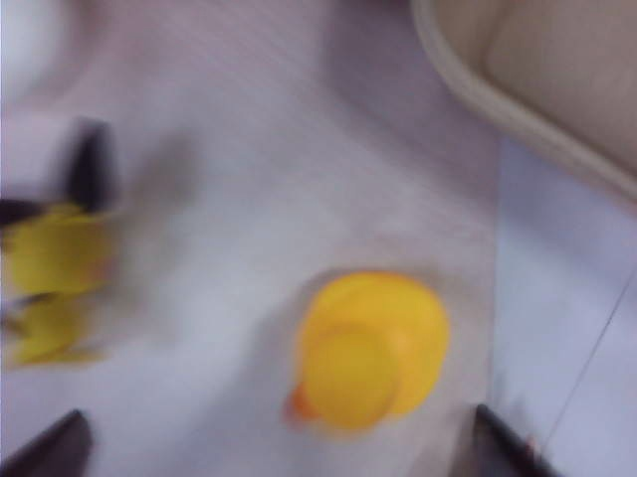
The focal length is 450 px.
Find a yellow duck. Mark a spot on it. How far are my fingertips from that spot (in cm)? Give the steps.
Where the fingertips would meet: pixel (281, 413), depth ≈ 9.6 cm
Yellow duck: pixel (374, 328), depth ≈ 13.3 cm
Forward = object depth - fingertip depth = 13.3 - 9.6 = 3.7 cm
Right of the fingertips ≈ 2.4 cm
Down from the fingertips ≈ -1.0 cm
Total distance = sqrt(forward^2 + right^2 + down^2) = sqrt(3.7^2 + 2.4^2 + (-1.0)^2) = 4.5 cm
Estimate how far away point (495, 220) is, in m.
0.164
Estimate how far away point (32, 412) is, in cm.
16.1
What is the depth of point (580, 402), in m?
0.156
